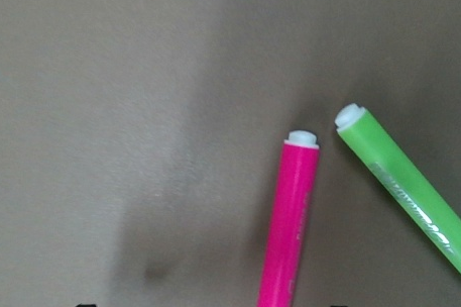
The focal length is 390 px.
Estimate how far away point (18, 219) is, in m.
0.182
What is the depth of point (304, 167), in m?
0.164
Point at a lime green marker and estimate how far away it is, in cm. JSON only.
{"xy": [362, 132], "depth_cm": 16.5}
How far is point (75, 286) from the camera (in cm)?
18.4
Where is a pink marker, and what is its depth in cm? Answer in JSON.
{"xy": [300, 157], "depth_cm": 16.3}
